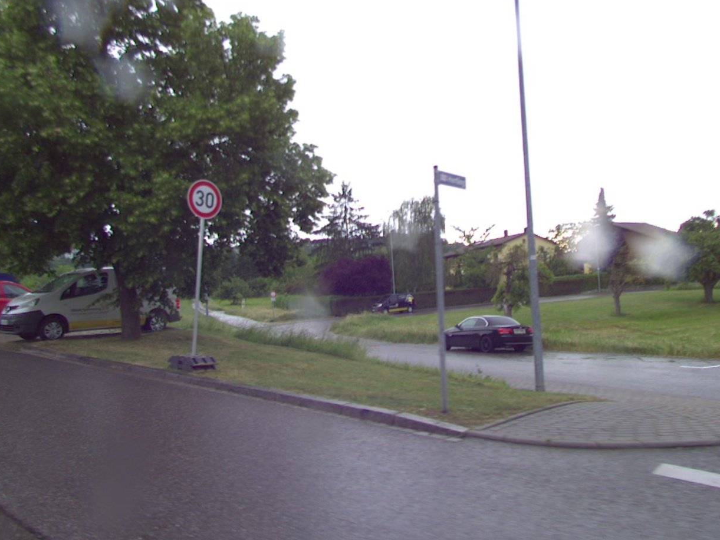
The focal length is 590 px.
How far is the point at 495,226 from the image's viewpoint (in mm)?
68408

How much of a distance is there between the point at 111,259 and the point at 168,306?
1663 mm

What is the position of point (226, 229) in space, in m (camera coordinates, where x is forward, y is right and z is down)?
(11.55, -2.61, -0.77)

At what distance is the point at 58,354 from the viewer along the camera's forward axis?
11871 mm

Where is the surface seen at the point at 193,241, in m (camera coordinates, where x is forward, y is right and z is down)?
(11.37, -3.19, -0.53)

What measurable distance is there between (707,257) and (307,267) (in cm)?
3819

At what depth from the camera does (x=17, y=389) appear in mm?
10258

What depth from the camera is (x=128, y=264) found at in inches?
440

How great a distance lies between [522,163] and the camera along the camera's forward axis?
33.0ft

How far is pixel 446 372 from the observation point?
49.2 feet

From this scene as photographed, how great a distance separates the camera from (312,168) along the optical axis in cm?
1324

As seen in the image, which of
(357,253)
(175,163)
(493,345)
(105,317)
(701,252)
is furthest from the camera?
(357,253)

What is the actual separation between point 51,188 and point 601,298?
5634 centimetres

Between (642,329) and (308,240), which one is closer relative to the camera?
(308,240)

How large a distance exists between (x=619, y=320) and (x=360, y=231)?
3137 cm

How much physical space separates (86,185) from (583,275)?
2966 inches

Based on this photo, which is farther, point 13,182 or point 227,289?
point 227,289

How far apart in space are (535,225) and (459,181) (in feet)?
14.1

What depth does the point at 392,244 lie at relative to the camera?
214 ft

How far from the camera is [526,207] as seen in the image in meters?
10.1

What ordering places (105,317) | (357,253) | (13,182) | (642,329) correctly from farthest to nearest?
(357,253)
(642,329)
(105,317)
(13,182)

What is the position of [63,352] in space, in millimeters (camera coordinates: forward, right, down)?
(12194, -6069, 1652)

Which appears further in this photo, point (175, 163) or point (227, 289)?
point (227, 289)
